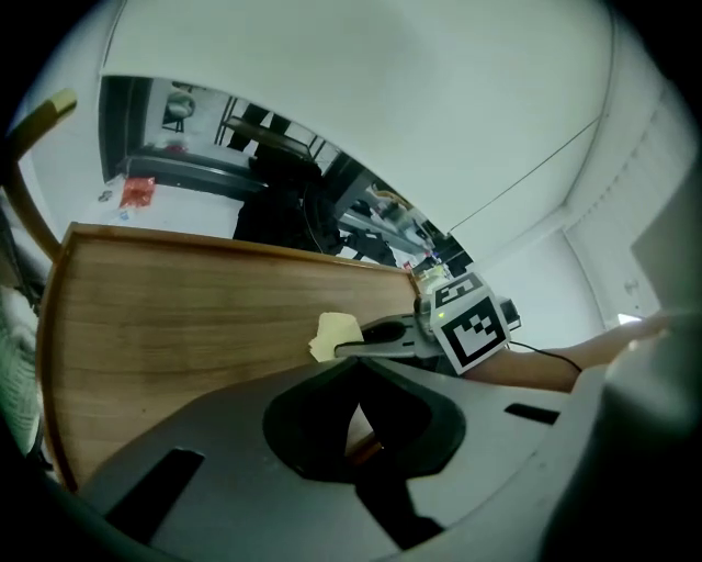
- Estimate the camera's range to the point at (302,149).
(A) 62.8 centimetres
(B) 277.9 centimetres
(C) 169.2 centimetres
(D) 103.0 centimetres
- D
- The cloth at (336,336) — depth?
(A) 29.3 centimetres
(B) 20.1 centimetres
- B
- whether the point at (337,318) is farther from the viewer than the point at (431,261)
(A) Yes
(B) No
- B
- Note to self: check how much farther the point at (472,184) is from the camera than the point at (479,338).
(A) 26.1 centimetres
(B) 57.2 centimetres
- B
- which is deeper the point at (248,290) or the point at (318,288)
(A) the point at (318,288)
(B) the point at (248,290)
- A
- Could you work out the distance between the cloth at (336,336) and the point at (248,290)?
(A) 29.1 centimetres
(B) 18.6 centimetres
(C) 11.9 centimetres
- C
